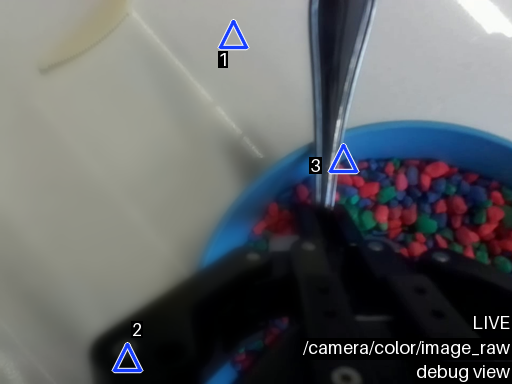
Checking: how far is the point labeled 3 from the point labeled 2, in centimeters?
Approximately 12 cm.
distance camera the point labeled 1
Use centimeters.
Approximately 22 cm.
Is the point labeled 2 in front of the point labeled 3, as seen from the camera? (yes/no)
Yes.
